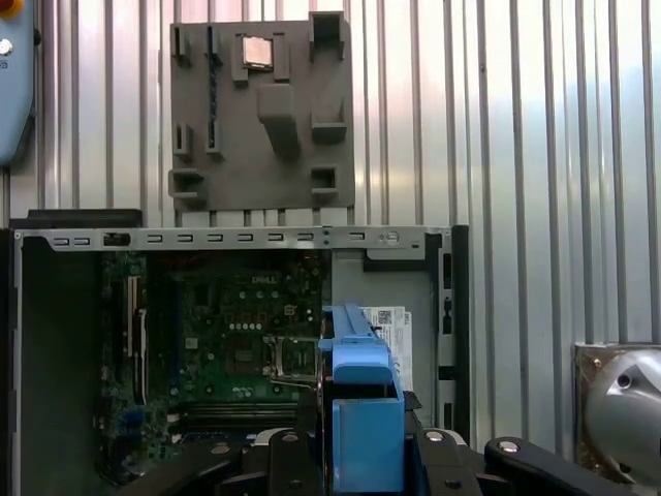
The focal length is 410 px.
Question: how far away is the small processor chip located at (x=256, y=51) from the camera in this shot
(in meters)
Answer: 0.462 m

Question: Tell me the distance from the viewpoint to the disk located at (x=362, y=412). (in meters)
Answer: 0.119 m

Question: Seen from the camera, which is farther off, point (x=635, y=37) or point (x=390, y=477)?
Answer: point (x=635, y=37)

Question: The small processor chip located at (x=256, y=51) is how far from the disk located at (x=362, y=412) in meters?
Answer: 0.449 m

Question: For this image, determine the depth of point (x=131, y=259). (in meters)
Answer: 0.453 m

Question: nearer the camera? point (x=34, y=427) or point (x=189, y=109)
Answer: point (x=34, y=427)

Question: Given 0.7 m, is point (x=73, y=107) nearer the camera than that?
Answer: yes

